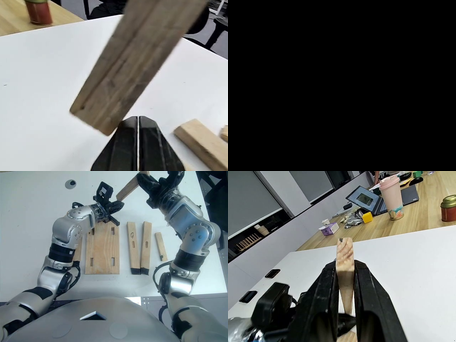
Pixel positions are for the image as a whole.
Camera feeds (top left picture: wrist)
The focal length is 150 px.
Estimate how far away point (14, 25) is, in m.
0.380
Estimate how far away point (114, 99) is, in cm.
8.8
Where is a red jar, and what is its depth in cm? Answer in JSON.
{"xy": [38, 6], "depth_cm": 38.9}
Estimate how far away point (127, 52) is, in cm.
8.0
